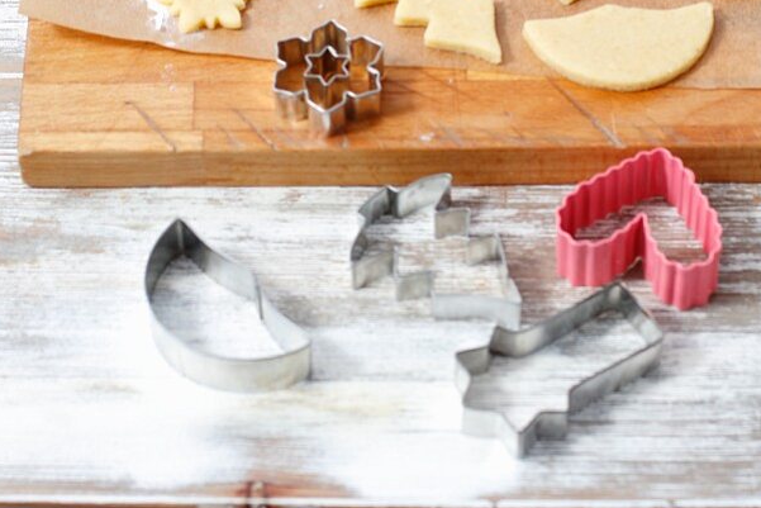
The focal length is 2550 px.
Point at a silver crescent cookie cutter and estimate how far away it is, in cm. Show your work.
Pixel: (242, 289)
Edges: (155, 243), (285, 388)
Size in pixels = sqrt((285 - 155)**2 + (388 - 243)**2) = 195 px
Physical size ~ 6.0 cm
Depth = focal length * physical size / size in pixels = 2550 * 6.0 / 195 = 78.5 cm
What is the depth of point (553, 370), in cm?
78.7
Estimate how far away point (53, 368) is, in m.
0.786
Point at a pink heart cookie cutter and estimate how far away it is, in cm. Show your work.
Pixel: (638, 229)
Edges: (557, 209), (721, 248)
Size in pixels = sqrt((721 - 557)**2 + (248 - 209)**2) = 169 px
Physical size ~ 5.4 cm
Depth = focal length * physical size / size in pixels = 2550 * 5.4 / 169 = 81.5 cm
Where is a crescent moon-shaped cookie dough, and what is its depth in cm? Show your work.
Pixel: (623, 43)
Edges: (531, 50), (709, 38)
Size in pixels = sqrt((709 - 531)**2 + (50 - 38)**2) = 178 px
Physical size ~ 6.0 cm
Depth = focal length * physical size / size in pixels = 2550 * 6.0 / 178 = 86.0 cm
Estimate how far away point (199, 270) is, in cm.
81.8
